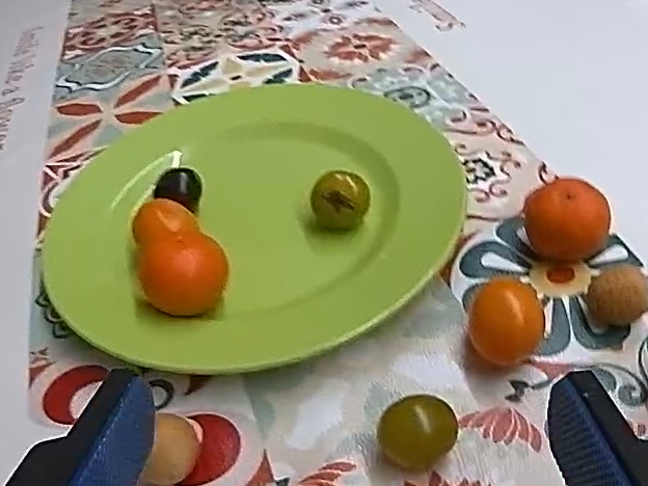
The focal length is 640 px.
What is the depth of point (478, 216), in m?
0.325
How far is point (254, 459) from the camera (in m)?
0.229
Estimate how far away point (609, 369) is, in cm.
24.3
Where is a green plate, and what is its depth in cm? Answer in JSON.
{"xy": [303, 291], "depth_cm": 28.7}
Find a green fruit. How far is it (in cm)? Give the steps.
Pixel: (419, 426)
Endpoints: (378, 433), (457, 433)
Size in the image = 457 − 378 = 79 px
Physical size ≈ 2.8 cm
Depth = focal length × physical size / size in the image = 640 × 2.8 / 79 = 22.7 cm
